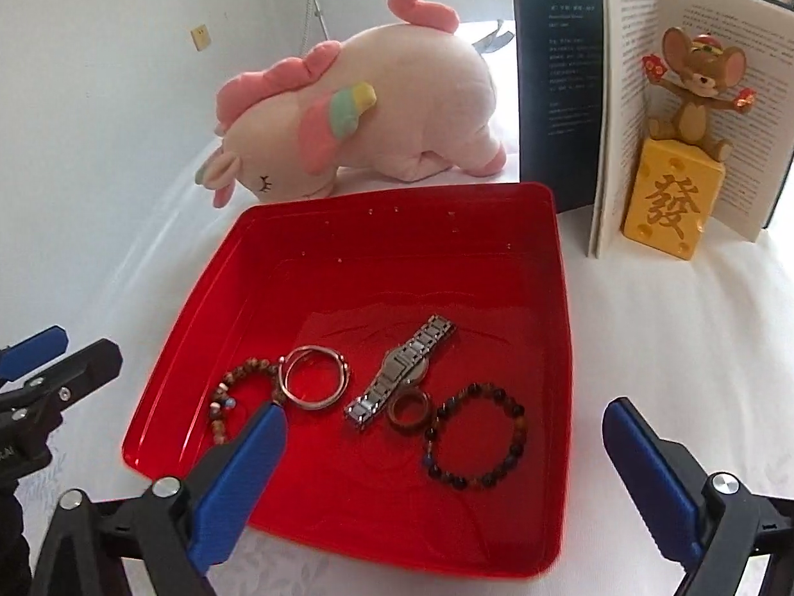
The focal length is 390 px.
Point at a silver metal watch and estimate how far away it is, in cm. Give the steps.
Location: (403, 366)
Endpoints: (345, 416), (453, 324)
Apparent size = sqrt((453 - 345)^2 + (416 - 324)^2) = 142 px
Real size: about 9.2 cm
Distance from the camera = focal length * real size / apparent size = 390 * 9.2 / 142 = 25.3 cm
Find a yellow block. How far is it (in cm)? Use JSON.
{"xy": [677, 183], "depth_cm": 24.2}
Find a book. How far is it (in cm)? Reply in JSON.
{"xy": [645, 1], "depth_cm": 18.6}
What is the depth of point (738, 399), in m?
0.19
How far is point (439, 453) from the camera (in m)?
0.21
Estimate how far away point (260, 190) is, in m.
0.35
